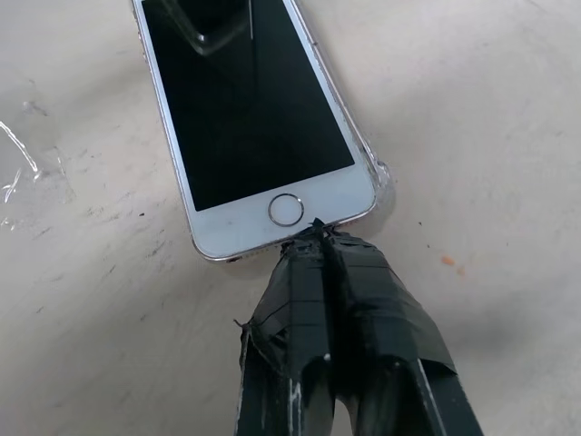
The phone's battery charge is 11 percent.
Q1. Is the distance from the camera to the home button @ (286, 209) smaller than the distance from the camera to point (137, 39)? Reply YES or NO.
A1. YES

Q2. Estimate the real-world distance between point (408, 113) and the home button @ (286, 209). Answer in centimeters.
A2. 6.3

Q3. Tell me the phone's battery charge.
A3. The phone's battery charge is 11 percent.

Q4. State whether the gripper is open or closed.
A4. Closed, or nearly so

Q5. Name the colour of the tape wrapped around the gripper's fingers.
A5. Black

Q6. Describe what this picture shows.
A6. A white-fronted smartphone with a dark screen lies on a pale, scuffed surface, with the tips of a black taped gripper right by its bottom edge.

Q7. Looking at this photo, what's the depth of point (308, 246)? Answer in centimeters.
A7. 8.5

